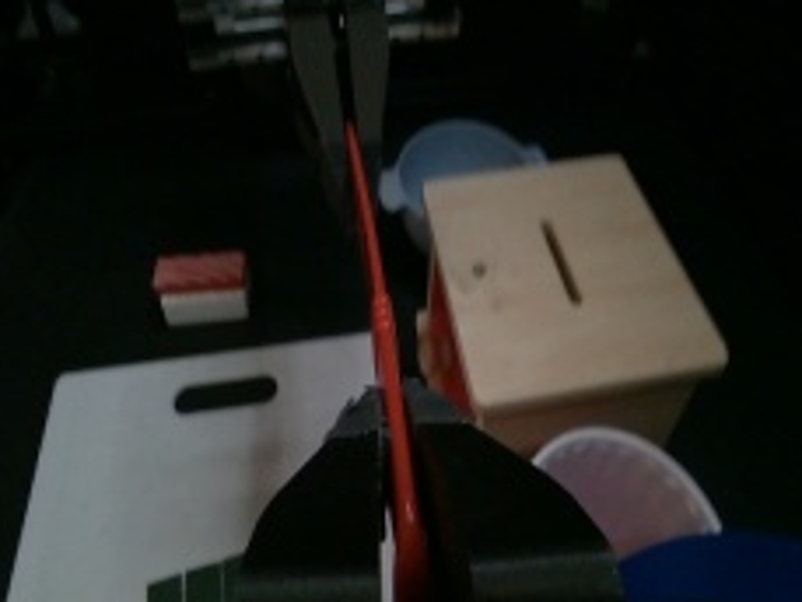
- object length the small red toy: 2.7 inches
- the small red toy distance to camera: 16.6 inches
